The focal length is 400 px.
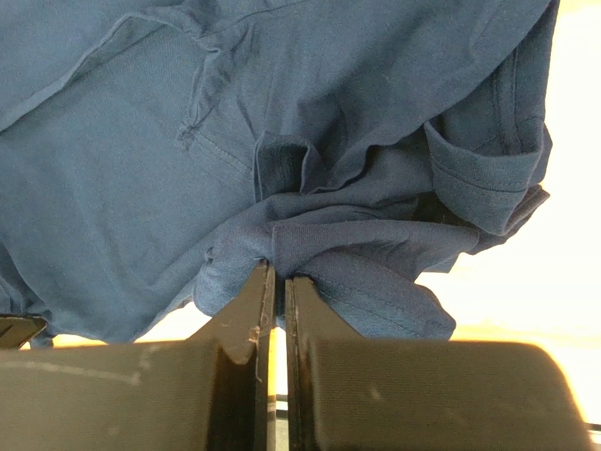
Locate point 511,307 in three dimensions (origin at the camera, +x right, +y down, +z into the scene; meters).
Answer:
(0.132, 0.051, 0.257)

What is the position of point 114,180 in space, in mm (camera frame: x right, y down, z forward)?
(-153, -37, 325)

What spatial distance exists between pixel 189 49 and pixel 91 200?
6.37 inches

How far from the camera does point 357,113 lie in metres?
0.231

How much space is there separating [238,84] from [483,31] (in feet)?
0.481

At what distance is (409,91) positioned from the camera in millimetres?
210

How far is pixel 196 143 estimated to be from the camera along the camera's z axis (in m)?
0.287

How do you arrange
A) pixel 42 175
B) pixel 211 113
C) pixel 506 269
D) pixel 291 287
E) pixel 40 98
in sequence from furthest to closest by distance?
1. pixel 42 175
2. pixel 40 98
3. pixel 211 113
4. pixel 506 269
5. pixel 291 287

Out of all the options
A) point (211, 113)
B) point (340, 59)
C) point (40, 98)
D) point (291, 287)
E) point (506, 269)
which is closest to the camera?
point (291, 287)

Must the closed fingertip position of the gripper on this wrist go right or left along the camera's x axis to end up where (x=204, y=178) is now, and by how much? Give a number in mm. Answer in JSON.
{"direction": "left", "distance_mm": 64}

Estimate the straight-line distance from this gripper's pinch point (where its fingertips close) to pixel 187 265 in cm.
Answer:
19.4

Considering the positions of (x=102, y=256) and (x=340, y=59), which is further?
(x=102, y=256)

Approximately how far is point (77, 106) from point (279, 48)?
0.584 feet

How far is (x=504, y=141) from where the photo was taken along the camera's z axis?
0.191 meters

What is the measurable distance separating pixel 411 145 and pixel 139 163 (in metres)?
0.208

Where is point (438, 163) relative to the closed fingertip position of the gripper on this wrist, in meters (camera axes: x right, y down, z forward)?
(0.073, -0.046, 0.048)

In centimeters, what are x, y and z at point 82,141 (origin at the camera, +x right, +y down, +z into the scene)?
(-17.8, -6.9, 32.1)

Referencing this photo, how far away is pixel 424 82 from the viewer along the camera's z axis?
0.204 meters

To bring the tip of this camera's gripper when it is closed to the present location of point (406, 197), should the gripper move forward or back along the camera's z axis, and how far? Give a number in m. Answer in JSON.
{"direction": "forward", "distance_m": 0.054}

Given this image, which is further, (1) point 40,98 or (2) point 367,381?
(1) point 40,98

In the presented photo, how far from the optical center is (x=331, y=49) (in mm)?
225

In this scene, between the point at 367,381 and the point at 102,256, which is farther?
the point at 102,256

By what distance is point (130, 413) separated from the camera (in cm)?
3.0

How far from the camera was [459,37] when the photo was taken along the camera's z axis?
19.0cm

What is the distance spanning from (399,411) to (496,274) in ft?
0.818

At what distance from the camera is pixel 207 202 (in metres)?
0.300

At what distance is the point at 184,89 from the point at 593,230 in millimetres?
265
